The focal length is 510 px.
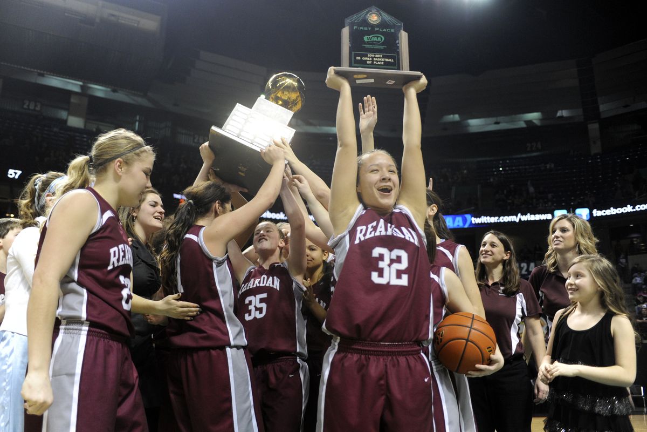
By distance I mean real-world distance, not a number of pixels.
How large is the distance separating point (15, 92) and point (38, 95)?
658 mm

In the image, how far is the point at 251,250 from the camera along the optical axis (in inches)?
167

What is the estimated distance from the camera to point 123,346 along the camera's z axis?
7.07 ft

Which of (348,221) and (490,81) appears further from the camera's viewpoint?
(490,81)

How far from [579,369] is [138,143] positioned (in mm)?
2713

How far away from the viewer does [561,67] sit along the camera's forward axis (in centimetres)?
2006

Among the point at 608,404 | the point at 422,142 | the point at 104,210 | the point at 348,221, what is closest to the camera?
the point at 104,210

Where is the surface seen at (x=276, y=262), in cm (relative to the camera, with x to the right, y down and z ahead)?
(-32, 32, 356)

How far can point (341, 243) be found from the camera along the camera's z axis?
2477mm

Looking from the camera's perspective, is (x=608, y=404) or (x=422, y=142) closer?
(x=608, y=404)

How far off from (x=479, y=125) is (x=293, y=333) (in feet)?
65.8

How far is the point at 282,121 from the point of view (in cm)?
335

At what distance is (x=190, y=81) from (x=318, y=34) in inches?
205

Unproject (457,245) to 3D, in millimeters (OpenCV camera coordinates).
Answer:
(831, 182, 3182)

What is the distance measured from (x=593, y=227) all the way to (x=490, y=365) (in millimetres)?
18030

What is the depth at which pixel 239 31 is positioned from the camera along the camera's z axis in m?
18.2

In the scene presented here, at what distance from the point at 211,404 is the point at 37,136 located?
15265 mm

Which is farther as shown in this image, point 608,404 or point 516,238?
point 516,238

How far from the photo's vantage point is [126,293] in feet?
7.11

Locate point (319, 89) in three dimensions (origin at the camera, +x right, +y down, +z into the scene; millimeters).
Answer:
(-165, -5133, 20906)

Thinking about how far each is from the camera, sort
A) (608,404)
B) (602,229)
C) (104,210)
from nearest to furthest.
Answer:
(104,210) < (608,404) < (602,229)

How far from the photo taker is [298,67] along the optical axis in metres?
20.3

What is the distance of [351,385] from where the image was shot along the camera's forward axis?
7.20ft
